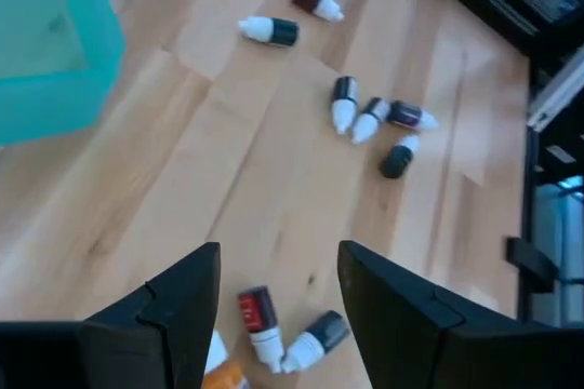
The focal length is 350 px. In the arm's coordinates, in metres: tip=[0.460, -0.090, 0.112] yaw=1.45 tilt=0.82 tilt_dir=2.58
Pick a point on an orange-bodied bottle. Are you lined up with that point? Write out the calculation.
Orange-bodied bottle: pixel (222, 372)
Where the gripper would land if lowered straight down: (189, 294)
Offset right in the image ≈ 0.012 m
Offset up in the image ≈ -0.039 m
Image right, in the arm's axes = (cos(yaw), sin(yaw)) = (cos(1.45), sin(1.45)) = (0.121, 0.993)
Image up, in the arm's axes = (-sin(yaw), cos(yaw)) = (-0.993, 0.121)
Move = offset right * image right + offset up * image up = 0.012 * (0.121, 0.993) + (-0.039) * (-0.993, 0.121) = (0.040, 0.007) m
New position = tip + move = (0.460, -0.090) + (0.040, 0.007) = (0.500, -0.083) m
Length of the move = sqrt(0.040^2 + 0.007^2) = 0.041 m
Lined up (within 0.02 m)? 0.041 >= 0.02, so no
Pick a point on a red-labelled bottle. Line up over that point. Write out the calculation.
Red-labelled bottle: pixel (261, 322)
Where the gripper would land if lowered straight down: (189, 294)
Offset right in the image ≈ 0.038 m
Offset up in the image ≈ -0.016 m
Image right, in the arm's axes = (cos(yaw), sin(yaw)) = (cos(1.45), sin(1.45)) = (0.121, 0.993)
Image up, in the arm's axes = (-sin(yaw), cos(yaw)) = (-0.993, 0.121)
Move = offset right * image right + offset up * image up = 0.038 * (0.121, 0.993) + (-0.016) * (-0.993, 0.121) = (0.020, 0.036) m
New position = tip + move = (0.460, -0.090) + (0.020, 0.036) = (0.480, -0.054) m
Length of the move = sqrt(0.020^2 + 0.036^2) = 0.041 m
Lined up to begin with (within 0.02 m)? 0.041 >= 0.02, so no
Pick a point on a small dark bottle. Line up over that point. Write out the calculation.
Small dark bottle: pixel (397, 160)
Where the gripper would land if lowered straight down: (189, 294)
Offset right in the image ≈ 0.157 m
Offset up in the image ≈ 0.108 m
Image right, in the arm's axes = (cos(yaw), sin(yaw)) = (cos(1.45), sin(1.45)) = (0.121, 0.993)
Image up, in the arm's axes = (-sin(yaw), cos(yaw)) = (-0.993, 0.121)
Move = offset right * image right + offset up * image up = 0.157 * (0.121, 0.993) + 0.108 * (-0.993, 0.121) = (-0.088, 0.169) m
New position = tip + move = (0.460, -0.090) + (-0.088, 0.169) = (0.372, 0.079) m
Length of the move = sqrt((-0.088)^2 + 0.169^2) = 0.191 m
Lined up to begin with (within 0.02 m)? 0.191 >= 0.02, so no
